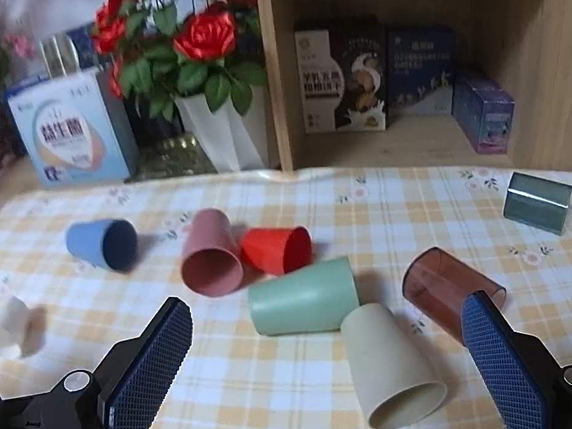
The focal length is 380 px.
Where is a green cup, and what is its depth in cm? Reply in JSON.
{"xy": [314, 298], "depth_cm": 35.5}
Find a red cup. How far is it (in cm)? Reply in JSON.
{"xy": [437, 284], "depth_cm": 35.8}
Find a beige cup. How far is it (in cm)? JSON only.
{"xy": [399, 386], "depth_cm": 25.9}
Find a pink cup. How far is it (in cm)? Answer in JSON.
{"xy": [211, 267], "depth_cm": 45.7}
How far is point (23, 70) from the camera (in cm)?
86.1
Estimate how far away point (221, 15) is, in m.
0.448
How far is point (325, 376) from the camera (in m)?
0.344
